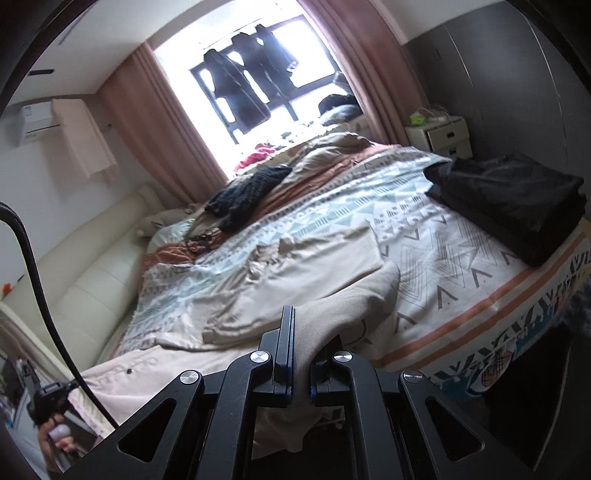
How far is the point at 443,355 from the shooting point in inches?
9.97

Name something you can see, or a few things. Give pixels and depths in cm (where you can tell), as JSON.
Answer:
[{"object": "folded black garment", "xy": [517, 199]}, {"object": "nightstand", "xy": [440, 137], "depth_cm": 119.3}]

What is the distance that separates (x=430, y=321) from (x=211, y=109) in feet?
9.925

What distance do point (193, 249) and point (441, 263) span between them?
1232 mm

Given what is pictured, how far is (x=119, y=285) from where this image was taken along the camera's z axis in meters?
1.125

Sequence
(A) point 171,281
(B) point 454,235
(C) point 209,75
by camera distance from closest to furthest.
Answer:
(B) point 454,235
(A) point 171,281
(C) point 209,75

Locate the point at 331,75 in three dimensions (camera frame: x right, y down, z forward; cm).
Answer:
(40.2, -214.4, 208.2)

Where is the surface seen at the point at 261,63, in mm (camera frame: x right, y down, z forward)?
(-348, -1845, 1598)

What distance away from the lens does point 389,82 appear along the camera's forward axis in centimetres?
128.9

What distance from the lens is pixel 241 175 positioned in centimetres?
186.3

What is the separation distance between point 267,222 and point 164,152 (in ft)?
4.606

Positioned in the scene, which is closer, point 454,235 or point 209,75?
point 454,235

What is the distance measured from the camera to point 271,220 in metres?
1.033

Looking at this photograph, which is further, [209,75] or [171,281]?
[209,75]

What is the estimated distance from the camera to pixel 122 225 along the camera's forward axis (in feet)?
4.593

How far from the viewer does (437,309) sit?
0.972 feet

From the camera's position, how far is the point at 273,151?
1957mm

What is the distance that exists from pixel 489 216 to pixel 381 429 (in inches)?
16.77
